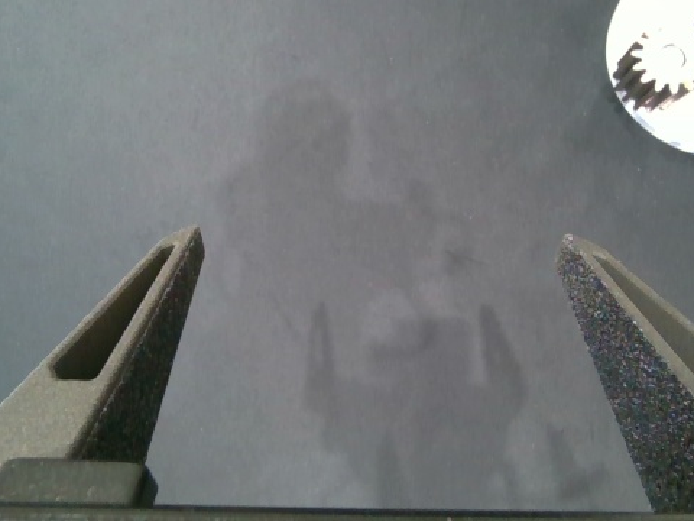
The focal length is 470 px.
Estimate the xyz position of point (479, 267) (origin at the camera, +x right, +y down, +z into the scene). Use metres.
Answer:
(0.081, 0.004, 0.289)

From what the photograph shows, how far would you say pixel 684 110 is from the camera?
0.910 feet

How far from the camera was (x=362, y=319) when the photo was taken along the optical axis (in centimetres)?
29.6

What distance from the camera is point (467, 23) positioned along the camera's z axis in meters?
0.304

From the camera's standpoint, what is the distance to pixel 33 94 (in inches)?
13.32

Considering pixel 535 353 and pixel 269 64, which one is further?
pixel 269 64

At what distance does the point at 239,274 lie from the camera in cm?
30.8

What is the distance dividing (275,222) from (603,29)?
0.788 ft

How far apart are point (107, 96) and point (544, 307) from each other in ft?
1.075

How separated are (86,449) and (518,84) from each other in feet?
1.001

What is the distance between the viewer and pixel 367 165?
30.3 cm

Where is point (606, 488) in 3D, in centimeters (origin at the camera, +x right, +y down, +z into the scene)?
(14.9, 13.1, 26.9)

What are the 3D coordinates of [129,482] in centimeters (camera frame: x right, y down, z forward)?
(-2.8, 2.9, 6.0)

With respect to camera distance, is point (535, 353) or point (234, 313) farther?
point (234, 313)

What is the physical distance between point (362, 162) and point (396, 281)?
0.080 meters

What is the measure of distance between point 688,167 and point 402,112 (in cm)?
17.4

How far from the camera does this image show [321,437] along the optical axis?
0.959 ft

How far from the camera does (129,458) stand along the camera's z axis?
81 mm

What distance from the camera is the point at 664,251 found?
27.7 cm

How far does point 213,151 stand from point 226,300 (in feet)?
0.333

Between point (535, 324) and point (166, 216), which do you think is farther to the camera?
point (166, 216)
